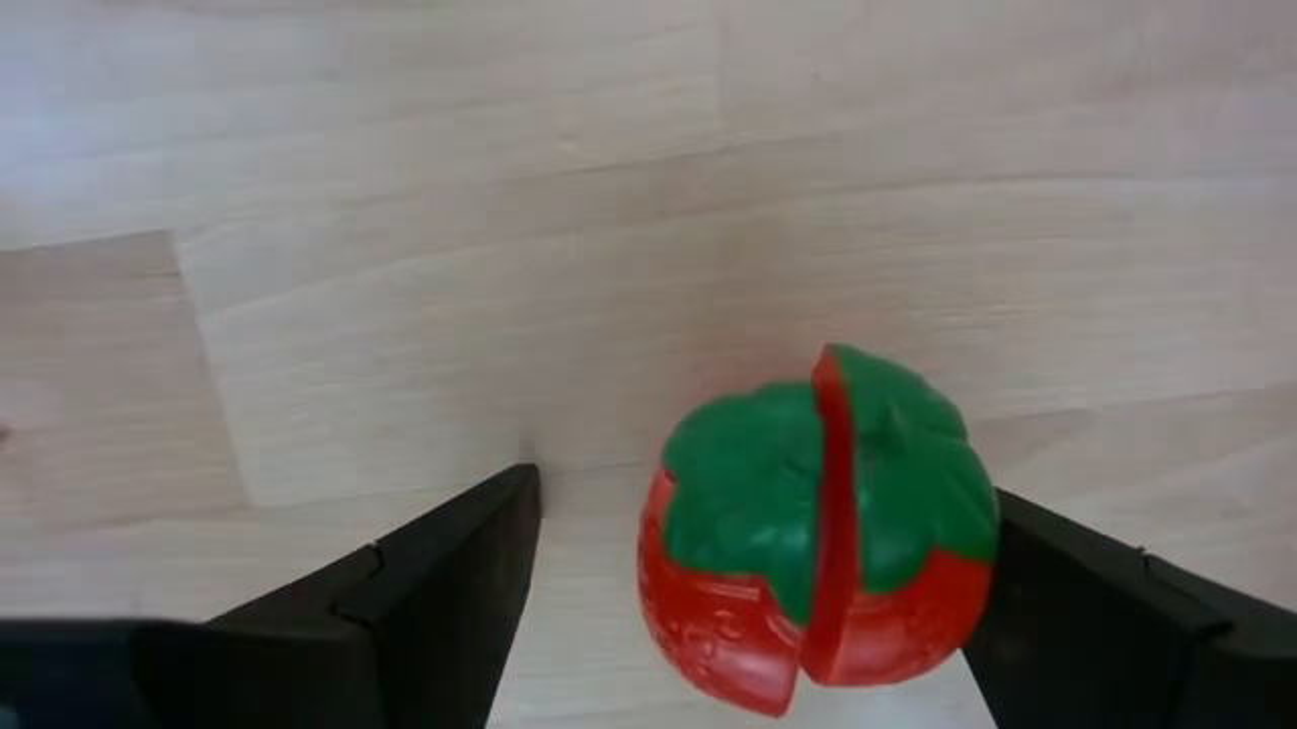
- the toy tomato at x=821, y=519 width (real): 4.4 cm
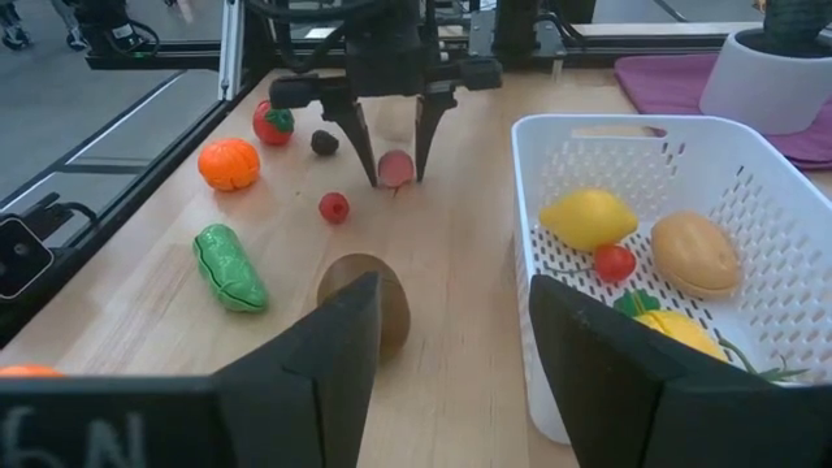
- the lemon at x=590, y=220 width (real): 4.7 cm
